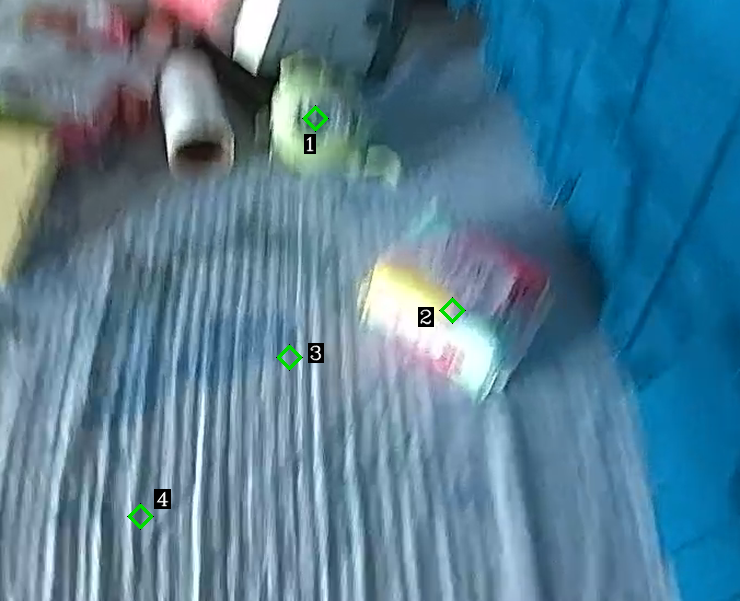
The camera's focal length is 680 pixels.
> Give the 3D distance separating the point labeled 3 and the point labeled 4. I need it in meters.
0.119 m
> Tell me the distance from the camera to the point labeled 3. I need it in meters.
0.367 m
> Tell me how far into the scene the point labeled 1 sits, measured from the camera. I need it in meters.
0.439 m
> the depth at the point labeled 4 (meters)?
0.297 m
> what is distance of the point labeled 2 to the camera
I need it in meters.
0.347 m
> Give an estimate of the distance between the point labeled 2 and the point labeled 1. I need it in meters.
0.173 m
